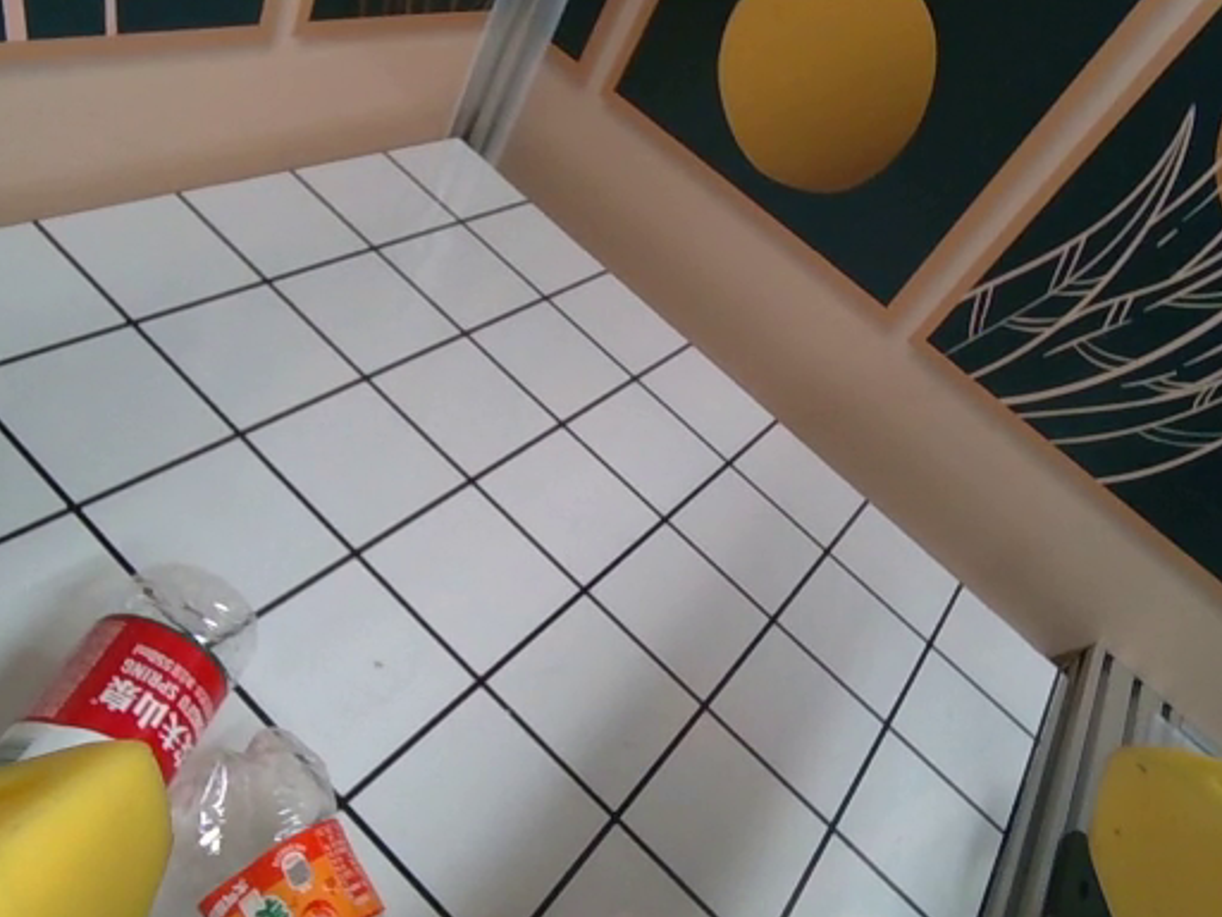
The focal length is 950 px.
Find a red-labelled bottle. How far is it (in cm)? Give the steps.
Location: (151, 674)
Edge pixels: (77, 648), (193, 744)
Apparent size = √((193 - 77)² + (744 - 648)²) = 151 px
True size ≈ 5.9 cm
Depth = focal length · true size / apparent size = 950 · 5.9 / 151 = 37.1 cm
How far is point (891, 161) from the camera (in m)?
0.740
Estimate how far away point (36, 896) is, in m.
0.074
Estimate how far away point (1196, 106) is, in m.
0.619
